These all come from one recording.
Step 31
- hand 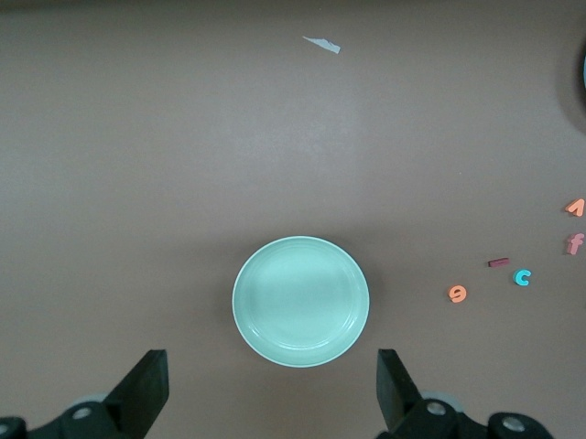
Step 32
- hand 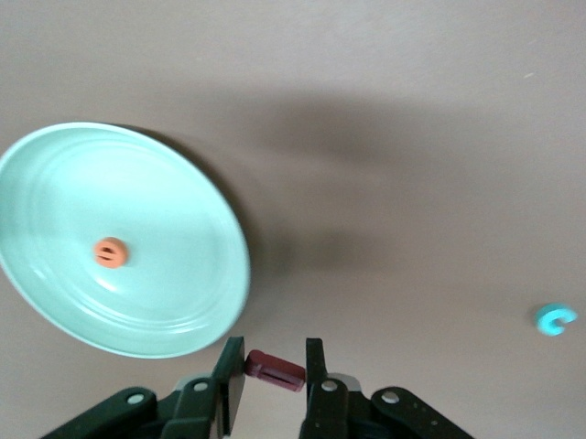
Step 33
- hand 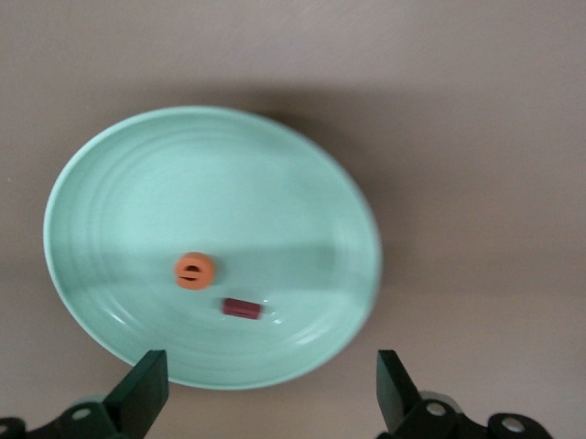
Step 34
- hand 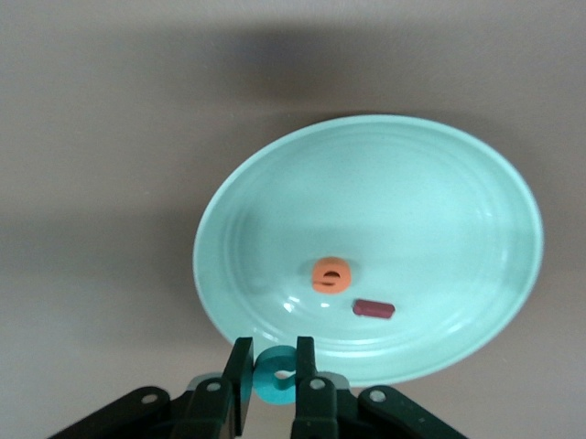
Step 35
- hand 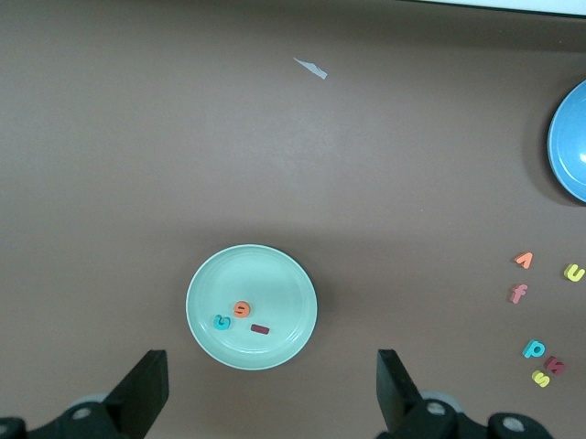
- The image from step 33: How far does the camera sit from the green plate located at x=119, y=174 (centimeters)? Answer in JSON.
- {"value_cm": 20.5}
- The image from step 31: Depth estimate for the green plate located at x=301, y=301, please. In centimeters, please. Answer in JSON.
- {"value_cm": 53.1}
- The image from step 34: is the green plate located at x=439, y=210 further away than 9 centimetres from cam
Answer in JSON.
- {"value": true}
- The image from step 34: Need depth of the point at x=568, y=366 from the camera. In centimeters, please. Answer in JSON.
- {"value_cm": 28.2}
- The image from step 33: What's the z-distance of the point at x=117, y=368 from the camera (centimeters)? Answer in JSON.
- {"value_cm": 28.5}
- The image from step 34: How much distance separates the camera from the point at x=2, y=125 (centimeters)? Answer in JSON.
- {"value_cm": 18.7}
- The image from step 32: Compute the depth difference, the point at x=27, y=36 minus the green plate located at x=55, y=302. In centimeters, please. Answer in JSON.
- {"value_cm": -6.9}
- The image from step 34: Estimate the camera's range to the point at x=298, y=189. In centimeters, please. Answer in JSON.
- {"value_cm": 19.8}
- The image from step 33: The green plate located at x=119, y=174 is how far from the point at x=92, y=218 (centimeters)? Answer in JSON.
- {"value_cm": 3.4}
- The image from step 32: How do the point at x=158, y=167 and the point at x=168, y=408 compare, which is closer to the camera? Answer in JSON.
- {"value": "point at x=168, y=408"}
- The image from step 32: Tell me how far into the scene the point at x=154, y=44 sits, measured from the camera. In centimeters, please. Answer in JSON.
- {"value_cm": 22.3}
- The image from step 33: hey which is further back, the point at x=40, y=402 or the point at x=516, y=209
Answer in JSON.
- {"value": "point at x=40, y=402"}
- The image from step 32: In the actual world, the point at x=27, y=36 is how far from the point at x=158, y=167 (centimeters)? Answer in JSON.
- {"value_cm": 11.5}
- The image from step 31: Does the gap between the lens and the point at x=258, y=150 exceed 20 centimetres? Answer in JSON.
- {"value": true}
